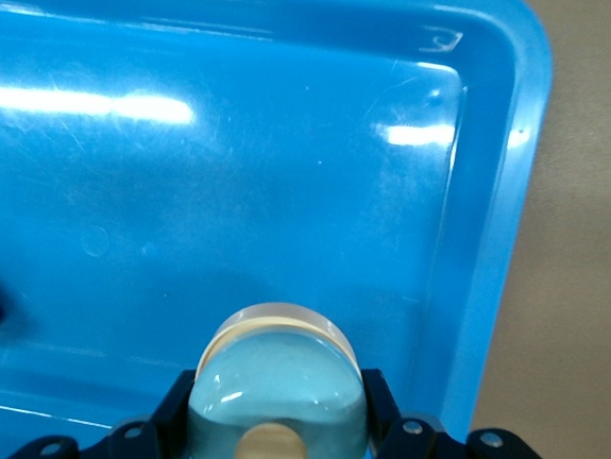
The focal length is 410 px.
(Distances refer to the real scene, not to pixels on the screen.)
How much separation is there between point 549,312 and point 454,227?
2.78 inches

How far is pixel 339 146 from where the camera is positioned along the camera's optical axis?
7.70 inches

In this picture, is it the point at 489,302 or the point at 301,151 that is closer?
the point at 489,302

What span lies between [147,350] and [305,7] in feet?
0.61

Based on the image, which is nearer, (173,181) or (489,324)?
(489,324)

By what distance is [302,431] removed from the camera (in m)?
0.12

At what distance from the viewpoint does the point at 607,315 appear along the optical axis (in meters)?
0.20

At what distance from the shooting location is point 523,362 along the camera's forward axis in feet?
0.68

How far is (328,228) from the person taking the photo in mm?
202

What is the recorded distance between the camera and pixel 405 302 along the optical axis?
0.20 m

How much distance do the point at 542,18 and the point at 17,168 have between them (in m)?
0.26

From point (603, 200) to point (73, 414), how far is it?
0.30 m

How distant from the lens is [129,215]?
211 mm

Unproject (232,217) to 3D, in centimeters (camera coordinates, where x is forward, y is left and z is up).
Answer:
(20.6, 3.7, 0.6)

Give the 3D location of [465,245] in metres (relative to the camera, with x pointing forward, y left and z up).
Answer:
(0.179, -0.070, -0.007)

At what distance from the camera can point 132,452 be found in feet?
0.33
